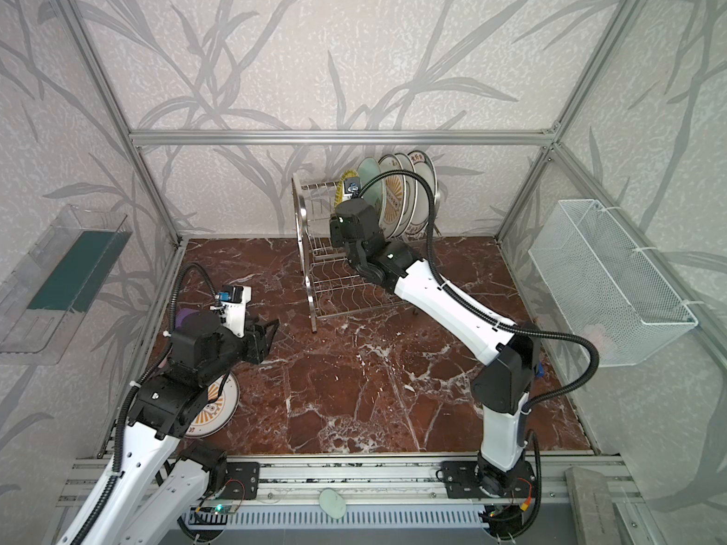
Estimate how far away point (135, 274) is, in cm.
103.7
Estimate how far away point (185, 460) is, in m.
0.643
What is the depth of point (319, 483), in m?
0.763
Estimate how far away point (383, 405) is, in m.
0.862
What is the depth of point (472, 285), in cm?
110.7
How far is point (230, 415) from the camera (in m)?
0.830
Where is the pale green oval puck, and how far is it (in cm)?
(329, 499), 71.4 cm
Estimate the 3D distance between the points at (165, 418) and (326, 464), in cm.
46.0
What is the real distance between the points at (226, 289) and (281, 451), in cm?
44.2
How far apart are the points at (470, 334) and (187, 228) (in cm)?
106.3
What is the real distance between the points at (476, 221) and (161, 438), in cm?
117.7
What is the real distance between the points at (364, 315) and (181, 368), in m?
0.628
